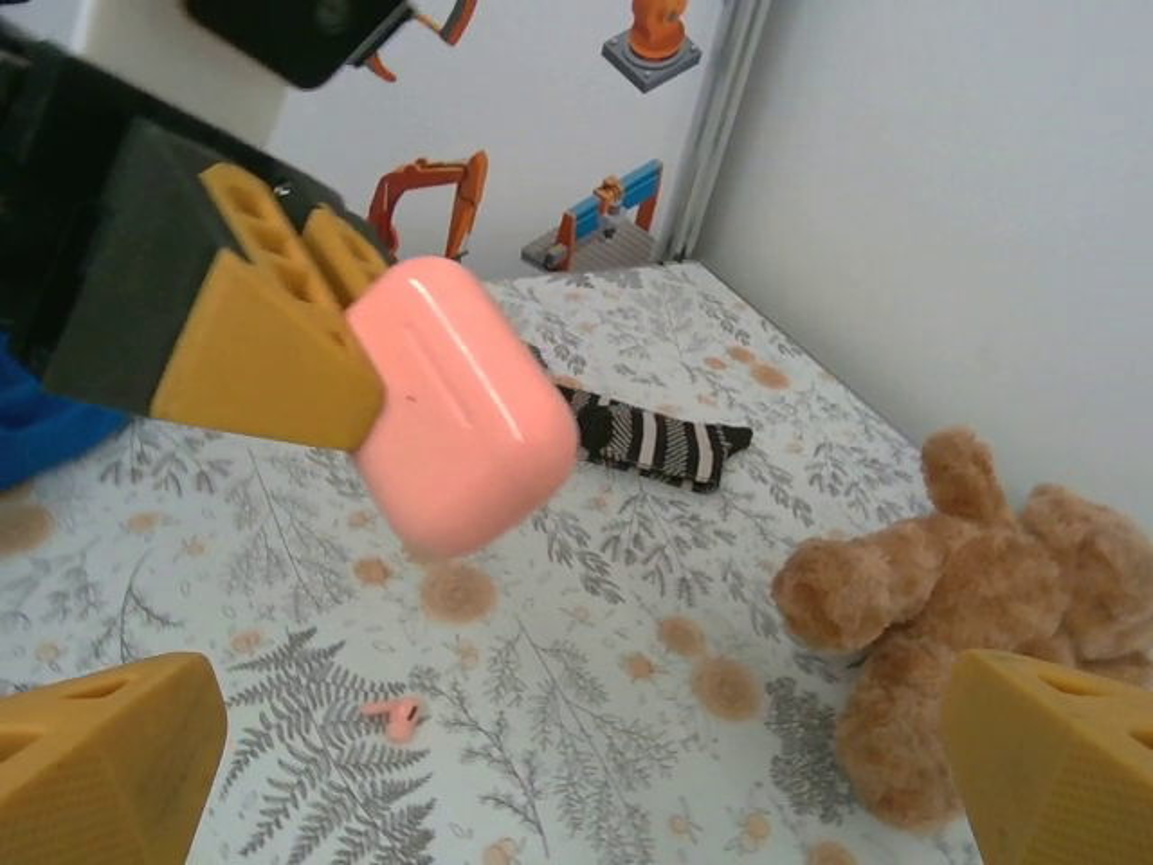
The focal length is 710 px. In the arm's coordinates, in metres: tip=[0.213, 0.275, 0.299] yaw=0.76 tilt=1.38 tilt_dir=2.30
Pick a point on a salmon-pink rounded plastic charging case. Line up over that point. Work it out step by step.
Salmon-pink rounded plastic charging case: at (460, 406)
Going straight down, the gripper lands: below the picture
Error right in the picture ≈ -0.024 m
Error up in the picture ≈ 0.057 m
Picture right, in the arm's axes = (cos(yaw), sin(yaw)) = (cos(0.76), sin(0.76)) = (0.725, 0.689)
Picture up, in the arm's axes = (-sin(yaw), cos(yaw)) = (-0.689, 0.725)
Move = error right × picture right + error up × picture up = -0.024 × (0.725, 0.689) + 0.057 × (-0.689, 0.725) = (-0.057, 0.025) m
Target = tip + move = (0.213, 0.275) + (-0.057, 0.025) = (0.156, 0.300) m
Length of the move = √((-0.057)² + 0.025²) = 0.062 m
Lined up before moving (within 0.02 m)? 0.062 ≥ 0.02, so no
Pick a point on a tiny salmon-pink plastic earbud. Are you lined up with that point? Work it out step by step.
Tiny salmon-pink plastic earbud: at (397, 714)
Going straight down, the gripper lands: below the picture
Error right in the picture ≈ -0.053 m
Error up in the picture ≈ 0.148 m
Picture right, in the arm's axes = (cos(yaw), sin(yaw)) = (cos(0.76), sin(0.76)) = (0.725, 0.689)
Picture up, in the arm's axes = (-sin(yaw), cos(yaw)) = (-0.689, 0.725)
Move = error right × picture right + error up × picture up = -0.053 × (0.725, 0.689) + 0.148 × (-0.689, 0.725) = (-0.140, 0.071) m
Target = tip + move = (0.213, 0.275) + (-0.140, 0.071) = (0.073, 0.346) m
Length of the move = √((-0.140)² + 0.071²) = 0.157 m
Lined up (within 0.02 m)? 0.157 ≥ 0.02, so no
